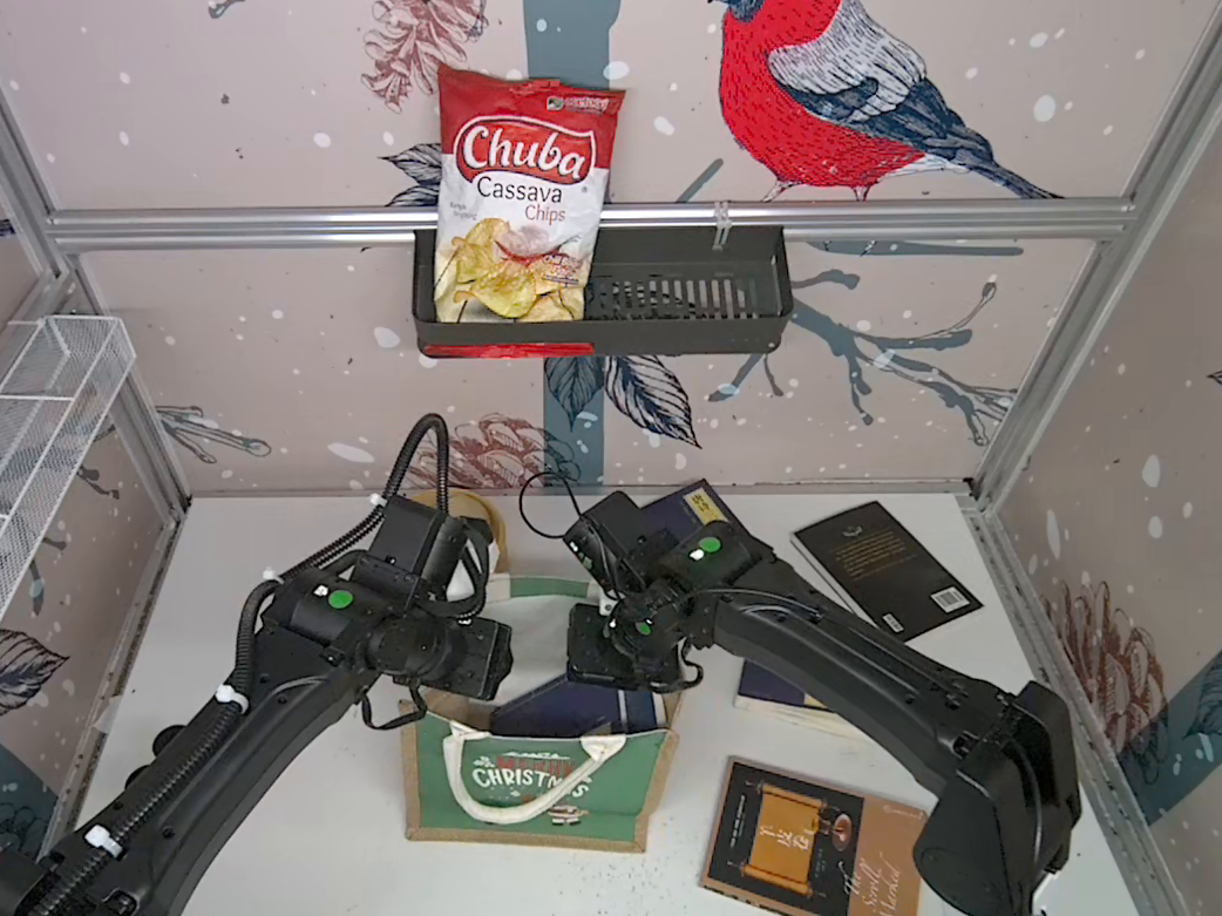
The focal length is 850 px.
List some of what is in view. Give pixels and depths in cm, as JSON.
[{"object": "black paperback book", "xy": [867, 542], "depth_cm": 115.0}, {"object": "brown and black cover book", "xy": [809, 849], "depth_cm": 87.8}]
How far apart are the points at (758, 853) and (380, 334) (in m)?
0.76
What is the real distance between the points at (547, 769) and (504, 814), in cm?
5.8
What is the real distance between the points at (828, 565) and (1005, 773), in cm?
67.8
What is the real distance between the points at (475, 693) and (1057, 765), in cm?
40.6
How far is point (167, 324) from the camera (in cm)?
107.0
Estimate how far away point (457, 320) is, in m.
0.90
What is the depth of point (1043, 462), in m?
1.18
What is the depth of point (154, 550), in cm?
124.0
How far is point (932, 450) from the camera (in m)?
1.23
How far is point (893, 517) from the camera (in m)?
1.19
